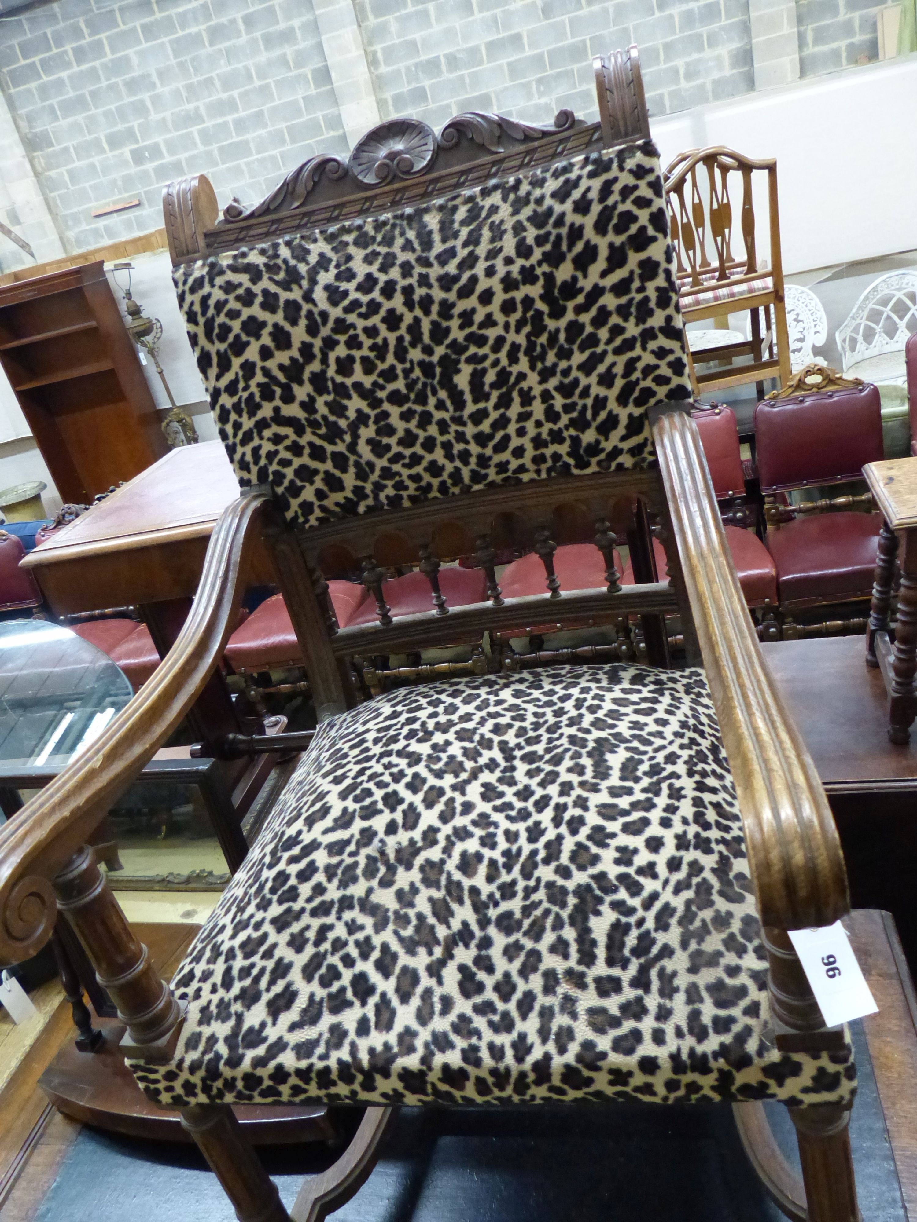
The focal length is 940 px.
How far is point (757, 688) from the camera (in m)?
0.741
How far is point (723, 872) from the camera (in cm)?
84.8
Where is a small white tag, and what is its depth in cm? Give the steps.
Location: (833, 973)
Opposite edges: (811, 929), (855, 1017)
Apparent size = √((855 - 811)² + (1017 - 929)²) = 98 px
Physical size ≈ 7.2 cm
Depth = focal length · physical size / apparent size = 940 · 7.2 / 98 = 69.1 cm
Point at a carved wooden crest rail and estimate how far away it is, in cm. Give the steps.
Location: (405, 168)
Opposite edges: (170, 234), (643, 102)
Apparent size = √((643 - 170)² + (234 - 102)²) = 491 px
Physical size ≈ 56.8 cm
Depth = focal length · physical size / apparent size = 940 · 56.8 / 491 = 108.7 cm
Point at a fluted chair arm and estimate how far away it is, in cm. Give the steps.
Location: (752, 709)
Opposite edges: (664, 416), (815, 925)
Apparent size = √((815 - 664)² + (925 - 416)²) = 531 px
Physical size ≈ 39.4 cm
Depth = focal length · physical size / apparent size = 940 · 39.4 / 531 = 69.7 cm
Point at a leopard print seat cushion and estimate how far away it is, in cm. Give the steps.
Location: (494, 914)
Opposite edges: (181, 968), (744, 870)
Apparent size = √((744 - 181)² + (968 - 870)²) = 571 px
Physical size ≈ 53.1 cm
Depth = focal length · physical size / apparent size = 940 · 53.1 / 571 = 87.4 cm
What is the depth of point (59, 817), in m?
0.797
